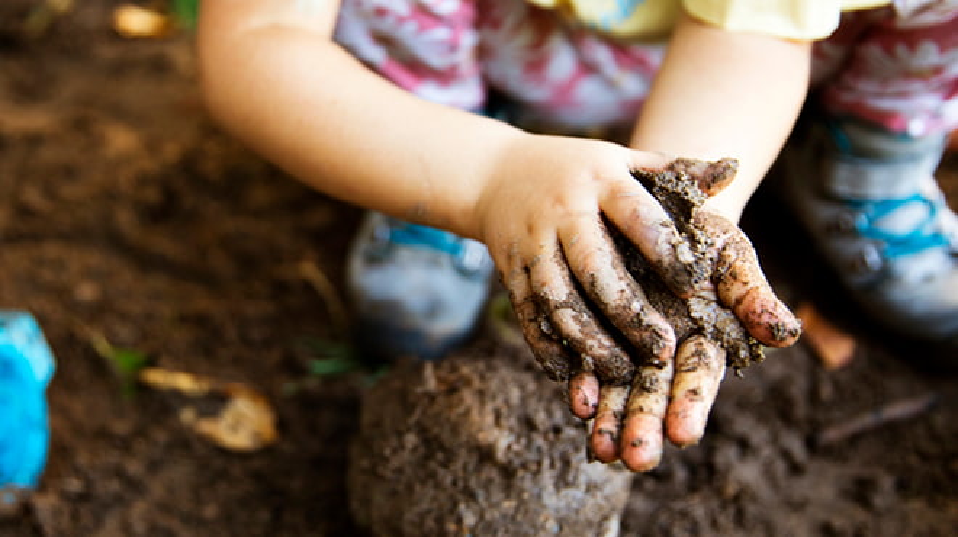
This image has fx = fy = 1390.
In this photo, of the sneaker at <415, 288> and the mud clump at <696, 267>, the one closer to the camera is the mud clump.
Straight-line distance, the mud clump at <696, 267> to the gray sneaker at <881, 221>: 24.5 cm.
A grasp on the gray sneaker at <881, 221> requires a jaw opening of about 6.0 cm.
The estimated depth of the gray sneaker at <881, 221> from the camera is 63.6 cm.
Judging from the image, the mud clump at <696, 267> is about 6.7 cm long.
